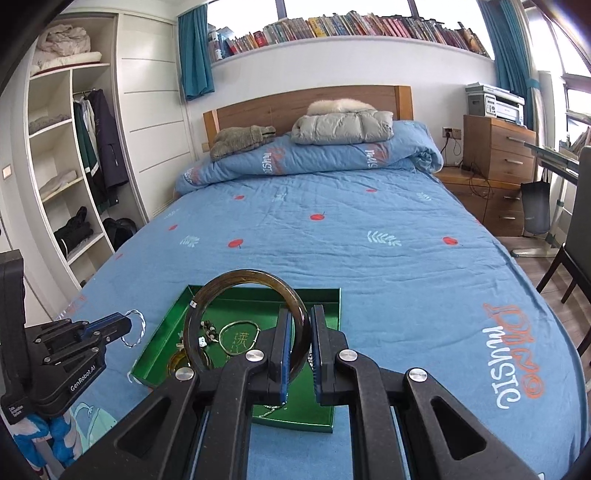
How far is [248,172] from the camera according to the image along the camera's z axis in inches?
47.22

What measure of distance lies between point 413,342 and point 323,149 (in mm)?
1043

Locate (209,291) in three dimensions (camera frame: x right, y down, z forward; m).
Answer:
(-0.057, 0.025, 0.133)

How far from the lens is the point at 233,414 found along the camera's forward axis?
4.6 cm

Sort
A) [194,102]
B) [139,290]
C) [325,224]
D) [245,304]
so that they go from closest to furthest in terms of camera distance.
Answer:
[245,304]
[139,290]
[325,224]
[194,102]

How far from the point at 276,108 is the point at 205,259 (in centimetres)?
135.2

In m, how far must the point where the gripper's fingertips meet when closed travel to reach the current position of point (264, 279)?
0.030

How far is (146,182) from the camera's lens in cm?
125.4

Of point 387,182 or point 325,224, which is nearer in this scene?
point 325,224

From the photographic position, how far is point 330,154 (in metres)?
1.084

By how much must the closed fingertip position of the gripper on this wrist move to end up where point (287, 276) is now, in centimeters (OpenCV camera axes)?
(-2.9, 1.3, 33.3)

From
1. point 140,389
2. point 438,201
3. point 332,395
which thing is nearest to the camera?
point 332,395

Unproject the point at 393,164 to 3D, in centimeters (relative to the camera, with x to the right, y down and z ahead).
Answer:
(48.6, -46.0, 106.5)

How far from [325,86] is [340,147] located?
26.17 inches

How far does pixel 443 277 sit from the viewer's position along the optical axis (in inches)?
15.24

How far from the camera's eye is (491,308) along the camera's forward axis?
292 millimetres

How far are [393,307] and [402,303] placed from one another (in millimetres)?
19

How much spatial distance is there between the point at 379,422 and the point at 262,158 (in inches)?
49.59

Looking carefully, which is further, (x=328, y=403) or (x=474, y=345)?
(x=474, y=345)

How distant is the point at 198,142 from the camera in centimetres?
168.0

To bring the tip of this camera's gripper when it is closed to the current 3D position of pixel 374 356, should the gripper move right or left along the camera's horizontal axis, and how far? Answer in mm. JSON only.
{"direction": "right", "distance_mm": 101}

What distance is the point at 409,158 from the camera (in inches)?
41.45

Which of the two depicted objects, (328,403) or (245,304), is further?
(245,304)

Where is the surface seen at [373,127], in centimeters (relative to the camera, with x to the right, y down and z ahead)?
(36.6, -63.1, 99.0)

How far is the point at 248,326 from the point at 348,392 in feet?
1.042

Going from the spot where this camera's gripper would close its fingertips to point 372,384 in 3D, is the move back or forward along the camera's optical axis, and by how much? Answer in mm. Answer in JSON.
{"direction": "back", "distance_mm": 70}

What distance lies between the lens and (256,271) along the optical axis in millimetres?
133
